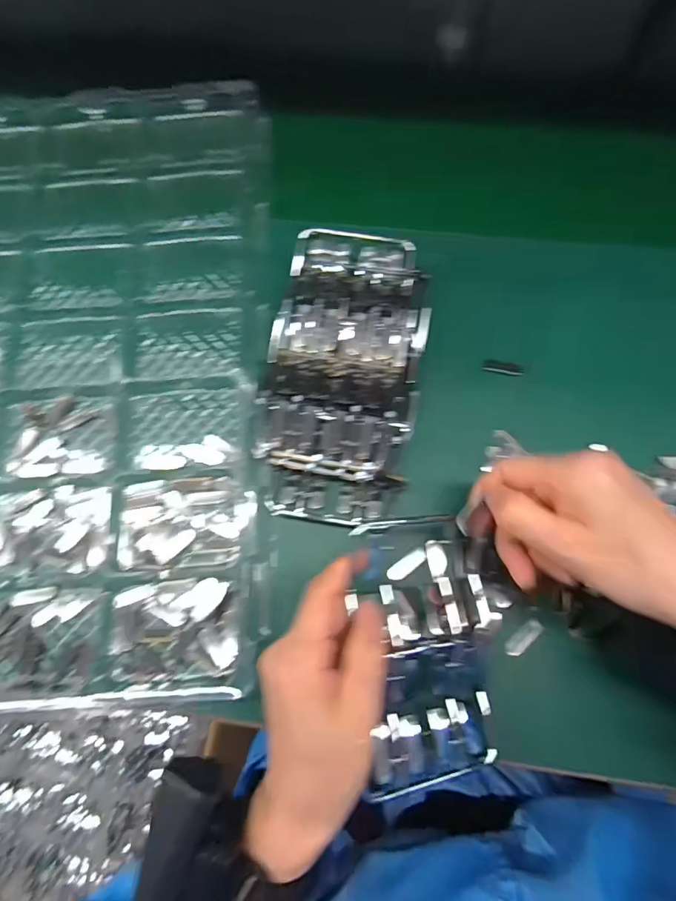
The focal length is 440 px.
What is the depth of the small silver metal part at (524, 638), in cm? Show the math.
Edge pixels: (539, 622), (507, 655)
Actual span ~ 3.0 cm
Apparent span = sqrt((539 - 507)**2 + (655 - 622)**2) = 46 px
Distance from the camera = focal length * actual span / apparent span = 440 * 3.0 / 46 = 28.7 cm
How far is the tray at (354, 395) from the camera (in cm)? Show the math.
Edge pixels: (365, 235), (318, 523)
Actual span ~ 21.2 cm
Apparent span = sqrt((365 - 318)**2 + (523 - 235)**2) = 292 px
Distance from the camera = focal length * actual span / apparent span = 440 * 21.2 / 292 = 31.9 cm
